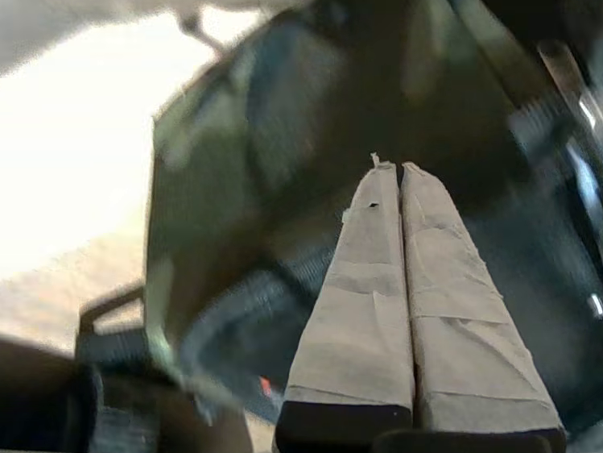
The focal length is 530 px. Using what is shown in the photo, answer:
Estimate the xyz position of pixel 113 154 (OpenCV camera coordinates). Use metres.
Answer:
(-0.115, -0.045, 0.333)

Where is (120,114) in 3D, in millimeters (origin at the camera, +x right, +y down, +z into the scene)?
(-105, -65, 313)

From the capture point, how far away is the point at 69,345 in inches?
18.28

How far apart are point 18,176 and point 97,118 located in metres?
0.07

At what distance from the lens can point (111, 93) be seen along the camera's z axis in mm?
302

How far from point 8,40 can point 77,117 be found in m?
0.05

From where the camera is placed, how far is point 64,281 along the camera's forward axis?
408 mm

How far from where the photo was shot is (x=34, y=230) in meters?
0.37

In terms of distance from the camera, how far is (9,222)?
359mm

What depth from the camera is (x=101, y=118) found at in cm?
31.3

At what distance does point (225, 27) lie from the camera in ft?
0.93

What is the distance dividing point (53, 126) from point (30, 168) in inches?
1.42

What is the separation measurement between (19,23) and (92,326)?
0.26 meters

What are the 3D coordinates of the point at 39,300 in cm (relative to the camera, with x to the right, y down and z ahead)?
(-19.8, 5.6, 41.9)

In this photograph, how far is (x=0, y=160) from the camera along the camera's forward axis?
1.063 ft

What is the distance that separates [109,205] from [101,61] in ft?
0.35

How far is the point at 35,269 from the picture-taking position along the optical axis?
0.40 meters
